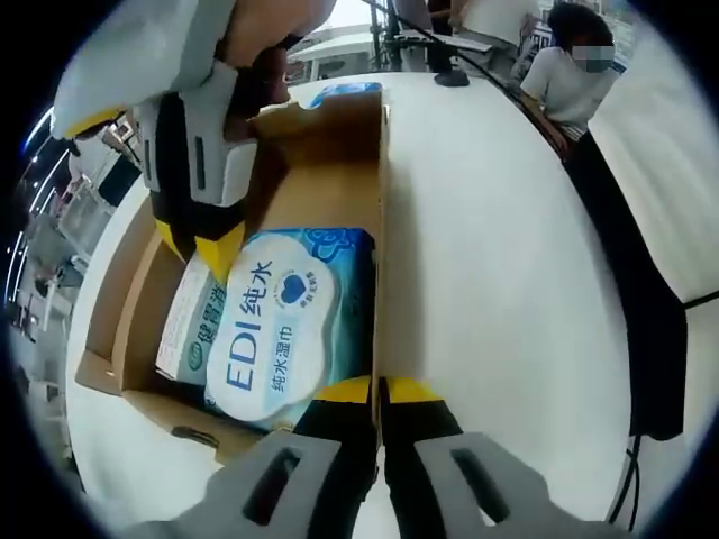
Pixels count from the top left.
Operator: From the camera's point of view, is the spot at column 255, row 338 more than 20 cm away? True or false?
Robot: false
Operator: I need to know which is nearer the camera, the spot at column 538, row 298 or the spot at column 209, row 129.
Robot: the spot at column 209, row 129
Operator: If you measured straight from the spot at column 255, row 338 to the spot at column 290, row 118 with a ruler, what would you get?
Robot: 22.5 cm
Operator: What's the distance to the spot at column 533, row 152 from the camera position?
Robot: 26.4 cm
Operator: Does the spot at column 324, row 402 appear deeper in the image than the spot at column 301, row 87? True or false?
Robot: false
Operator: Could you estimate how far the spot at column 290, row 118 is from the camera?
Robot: 20.5 cm
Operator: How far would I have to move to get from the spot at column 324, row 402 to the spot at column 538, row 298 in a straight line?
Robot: 18.3 cm
